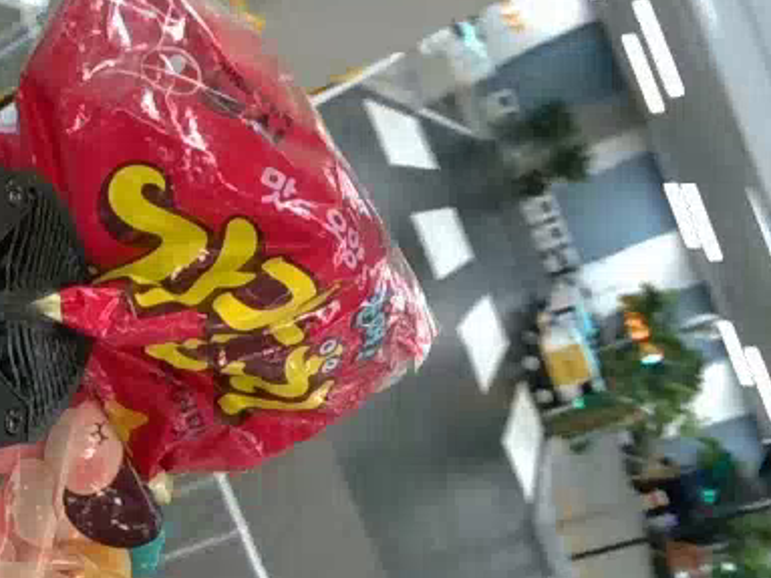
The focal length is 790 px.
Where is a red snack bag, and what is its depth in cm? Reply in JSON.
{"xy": [252, 303], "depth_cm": 20.9}
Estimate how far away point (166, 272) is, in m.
0.198
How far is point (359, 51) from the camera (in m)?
1.911
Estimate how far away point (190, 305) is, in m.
0.200
